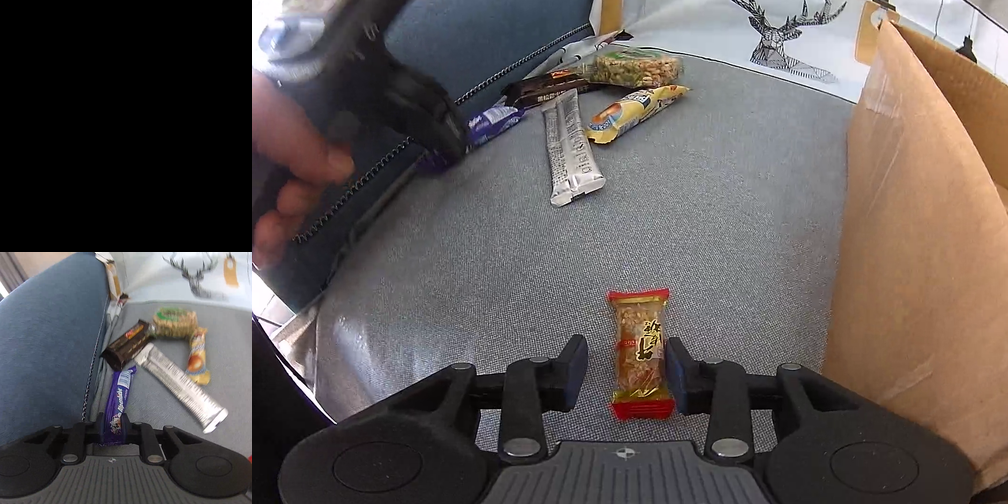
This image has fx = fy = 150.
Measured from the camera, the spot at pixel (182, 353) is 22.7 cm away.
The distance from the camera to the spot at pixel (83, 358) exceeds that to the spot at pixel (53, 409) by 6.7 cm.
From the lens, the blue armrest at (39, 339) is about 10.6 cm away.
